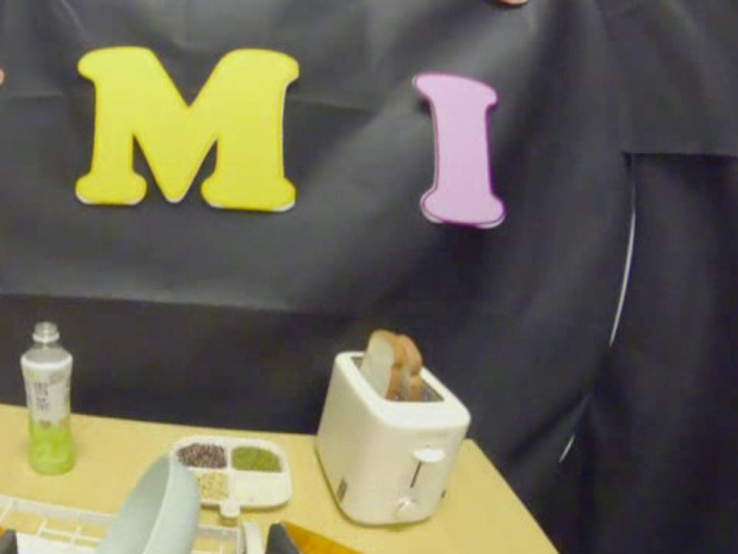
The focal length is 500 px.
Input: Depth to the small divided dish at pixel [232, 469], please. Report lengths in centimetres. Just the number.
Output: 59.4
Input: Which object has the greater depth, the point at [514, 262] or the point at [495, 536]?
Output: point at [514, 262]
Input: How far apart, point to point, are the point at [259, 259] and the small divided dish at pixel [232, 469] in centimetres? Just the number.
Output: 38.8
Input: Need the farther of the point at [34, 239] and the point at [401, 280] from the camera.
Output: point at [401, 280]
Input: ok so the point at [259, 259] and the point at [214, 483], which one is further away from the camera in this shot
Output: point at [259, 259]
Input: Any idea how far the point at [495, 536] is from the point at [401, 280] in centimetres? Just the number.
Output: 50.4
